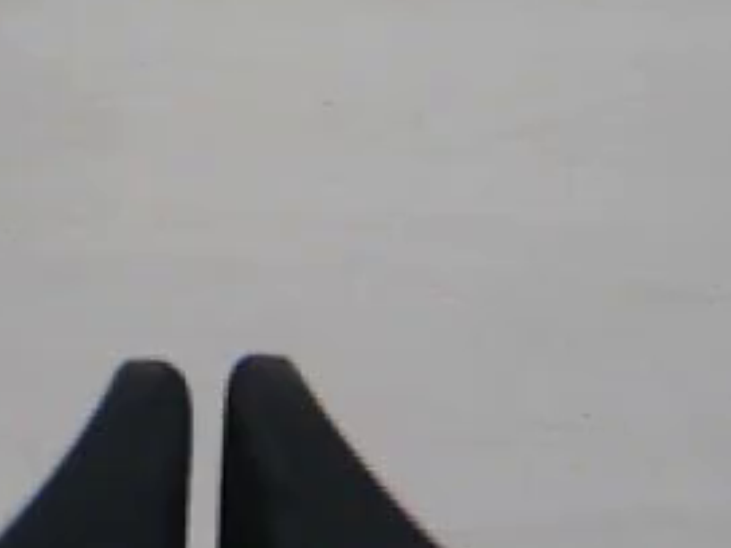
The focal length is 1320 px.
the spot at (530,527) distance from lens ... 32.3 centimetres
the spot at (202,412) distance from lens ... 12.0 centimetres
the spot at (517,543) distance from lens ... 32.0 centimetres
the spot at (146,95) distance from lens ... 44.5 centimetres
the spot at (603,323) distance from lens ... 36.9 centimetres
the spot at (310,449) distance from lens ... 9.9 centimetres
